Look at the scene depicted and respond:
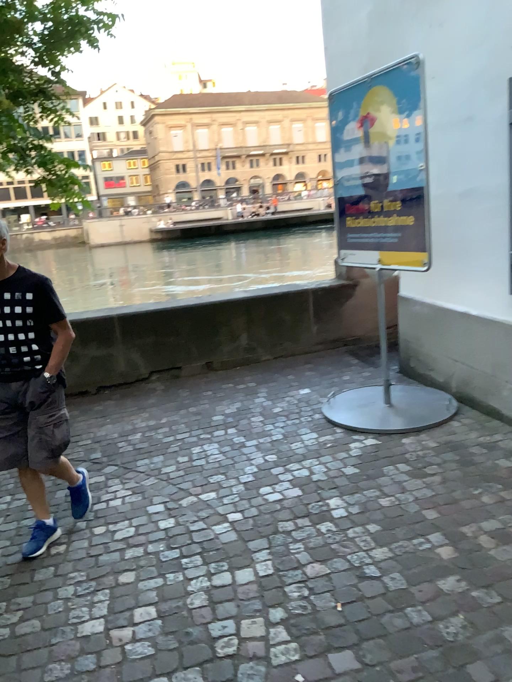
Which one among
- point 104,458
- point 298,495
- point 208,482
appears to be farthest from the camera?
point 104,458

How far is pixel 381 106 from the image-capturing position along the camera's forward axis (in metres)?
3.64

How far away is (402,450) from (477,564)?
3.81ft

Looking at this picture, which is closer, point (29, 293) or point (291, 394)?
point (29, 293)

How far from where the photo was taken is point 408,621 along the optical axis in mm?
2008

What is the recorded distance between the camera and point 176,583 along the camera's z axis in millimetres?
2371

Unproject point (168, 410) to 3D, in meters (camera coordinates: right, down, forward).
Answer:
(-0.71, 0.63, 4.67)

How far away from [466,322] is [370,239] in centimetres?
87

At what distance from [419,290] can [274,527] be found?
2.50 metres

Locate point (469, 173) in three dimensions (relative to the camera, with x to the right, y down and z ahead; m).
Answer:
(1.39, -1.04, 3.70)

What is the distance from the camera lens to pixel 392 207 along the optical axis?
3.71 metres

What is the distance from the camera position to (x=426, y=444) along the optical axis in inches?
136

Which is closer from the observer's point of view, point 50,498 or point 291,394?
point 50,498

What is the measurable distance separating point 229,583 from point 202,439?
170cm

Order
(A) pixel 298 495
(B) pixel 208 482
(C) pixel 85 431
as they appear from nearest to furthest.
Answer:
(A) pixel 298 495 → (B) pixel 208 482 → (C) pixel 85 431

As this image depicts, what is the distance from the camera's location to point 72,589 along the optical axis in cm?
241

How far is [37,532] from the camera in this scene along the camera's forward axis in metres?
2.78

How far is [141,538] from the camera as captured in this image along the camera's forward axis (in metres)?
2.77

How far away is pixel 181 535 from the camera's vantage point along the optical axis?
9.03 feet

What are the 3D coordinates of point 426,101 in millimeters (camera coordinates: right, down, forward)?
(1202, -1627, 3984)

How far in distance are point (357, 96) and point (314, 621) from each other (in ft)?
10.8

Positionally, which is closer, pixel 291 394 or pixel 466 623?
pixel 466 623

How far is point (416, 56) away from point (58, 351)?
2714 millimetres
